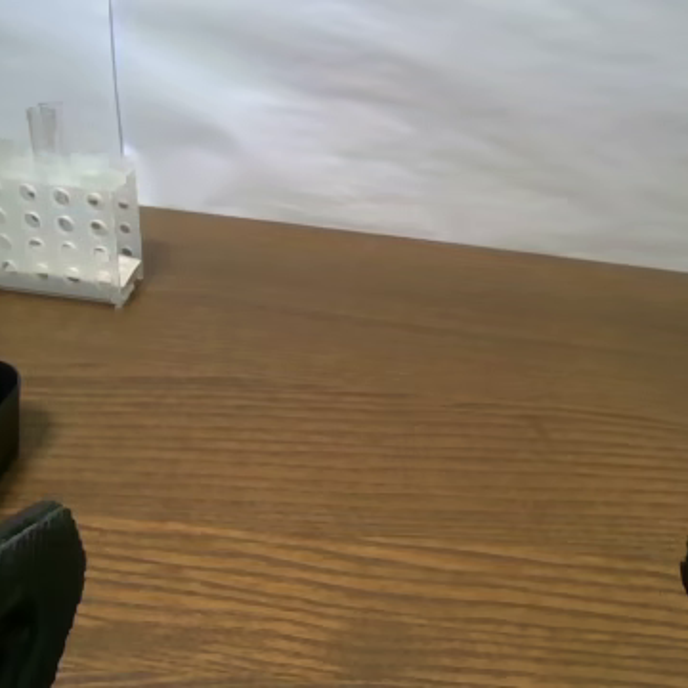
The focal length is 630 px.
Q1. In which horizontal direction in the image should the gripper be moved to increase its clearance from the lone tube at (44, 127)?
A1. Right.

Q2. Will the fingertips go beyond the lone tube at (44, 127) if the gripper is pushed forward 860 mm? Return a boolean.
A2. True

